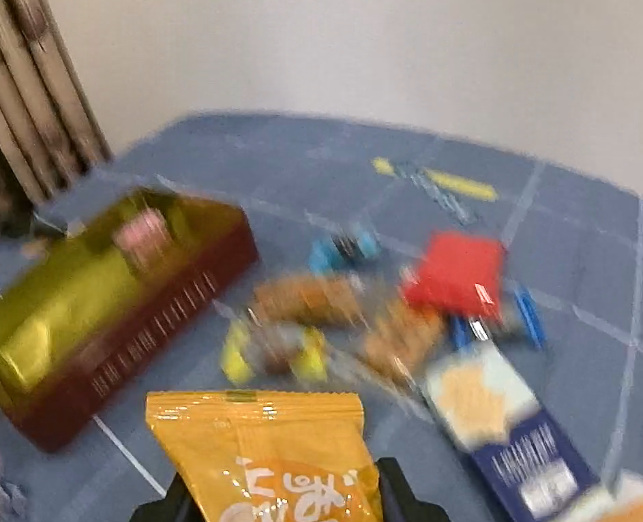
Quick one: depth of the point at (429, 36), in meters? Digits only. 0.439
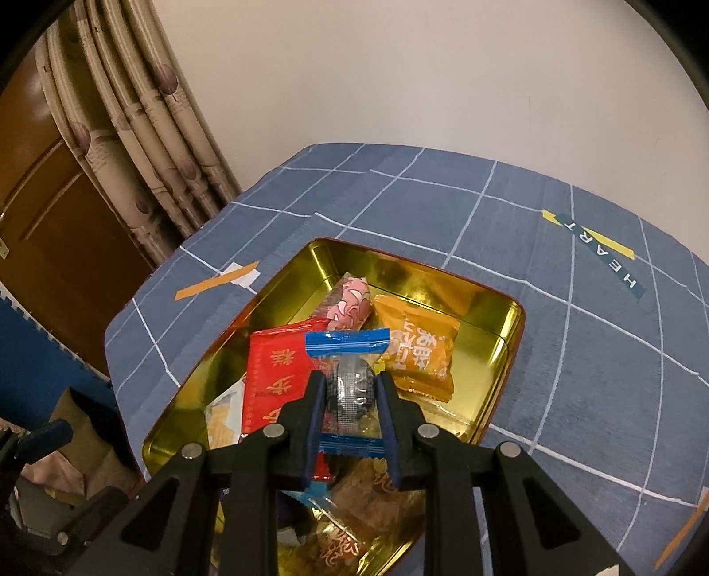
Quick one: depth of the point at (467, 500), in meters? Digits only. 0.048
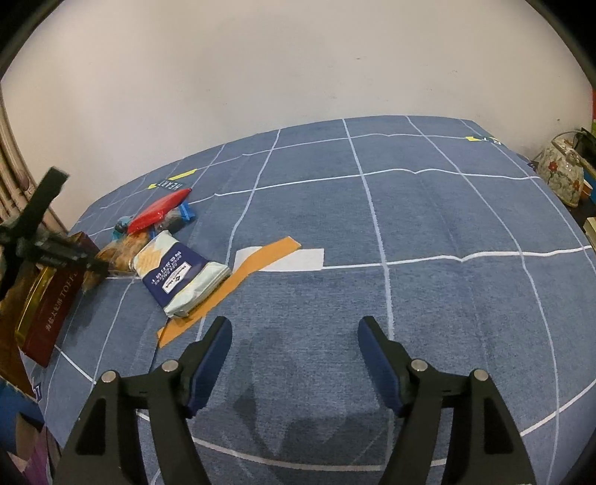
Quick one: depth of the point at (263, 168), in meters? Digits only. 0.300
